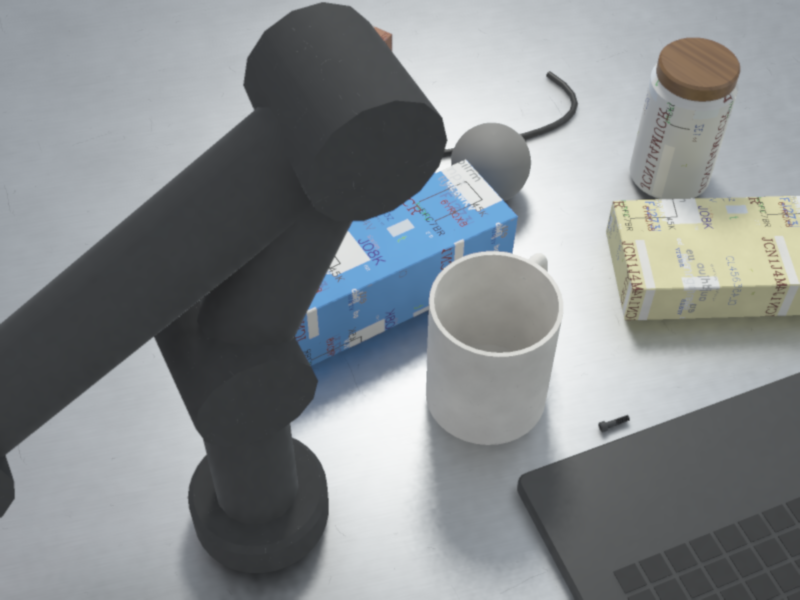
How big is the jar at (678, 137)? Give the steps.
Actual size ~ 13.4 cm
Edge pixels: (661, 198), (706, 39)
Apparent size = sqrt((706 - 661)**2 + (198 - 39)**2) = 165 px
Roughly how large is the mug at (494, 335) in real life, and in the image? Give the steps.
Actual size ~ 13.7 cm
Edge pixels: (490, 444), (498, 252)
Apparent size = sqrt((498 - 490)**2 + (444 - 252)**2) = 192 px
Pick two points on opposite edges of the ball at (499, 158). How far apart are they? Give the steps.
Actual size ~ 6.3 cm
Edge pixels: (463, 134), (527, 177)
Apparent size = sqrt((527 - 463)**2 + (177 - 134)**2) = 77 px
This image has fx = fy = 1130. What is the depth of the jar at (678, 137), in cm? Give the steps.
Distance from the camera = focal length * actual size / apparent size = 1130 * 13.4 / 165 = 91.8 cm
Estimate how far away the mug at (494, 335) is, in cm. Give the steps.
Distance from the camera = focal length * actual size / apparent size = 1130 * 13.7 / 192 = 80.6 cm
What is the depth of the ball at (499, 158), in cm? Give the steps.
Distance from the camera = focal length * actual size / apparent size = 1130 * 6.3 / 77 = 92.5 cm
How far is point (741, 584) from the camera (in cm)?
72.5
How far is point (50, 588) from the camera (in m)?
0.734
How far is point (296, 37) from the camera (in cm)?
51.1
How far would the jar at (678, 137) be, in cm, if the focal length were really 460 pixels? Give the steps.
Distance from the camera = focal length * actual size / apparent size = 460 * 13.4 / 165 = 37.4 cm
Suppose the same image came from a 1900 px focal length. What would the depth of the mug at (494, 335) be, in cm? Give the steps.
Distance from the camera = focal length * actual size / apparent size = 1900 * 13.7 / 192 = 135.6 cm
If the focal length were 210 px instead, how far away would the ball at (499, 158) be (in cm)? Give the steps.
Distance from the camera = focal length * actual size / apparent size = 210 * 6.3 / 77 = 17.2 cm
